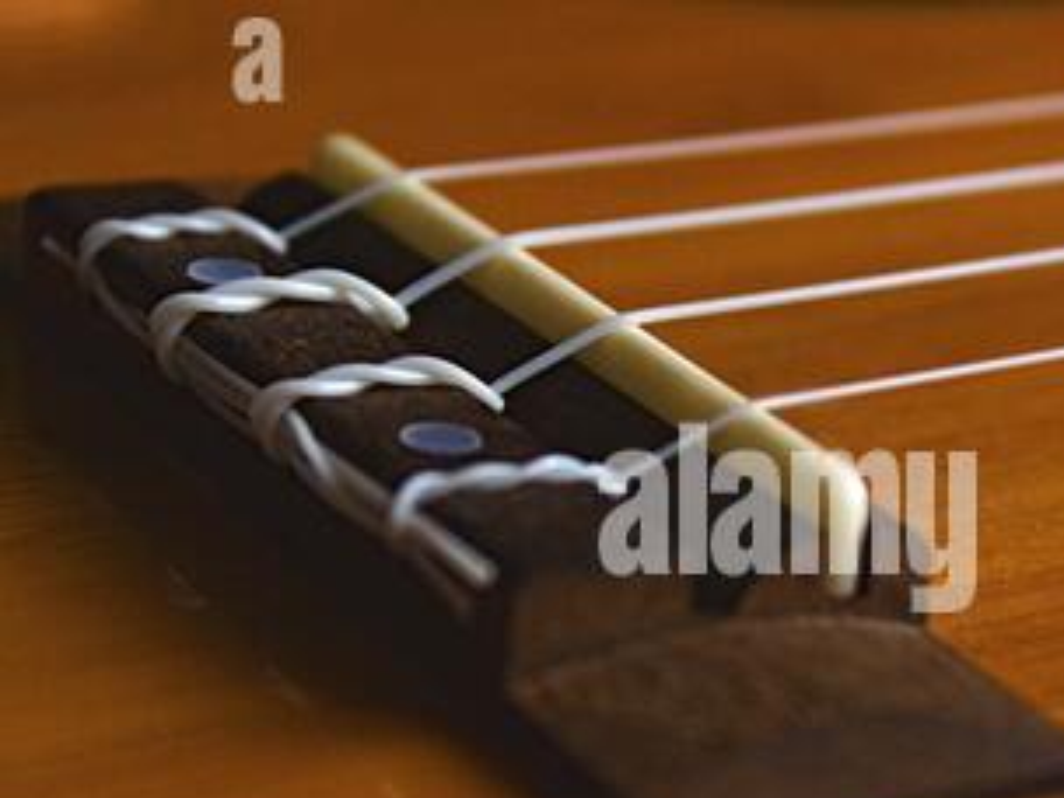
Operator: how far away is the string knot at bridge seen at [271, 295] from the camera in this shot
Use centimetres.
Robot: ~20.0 centimeters
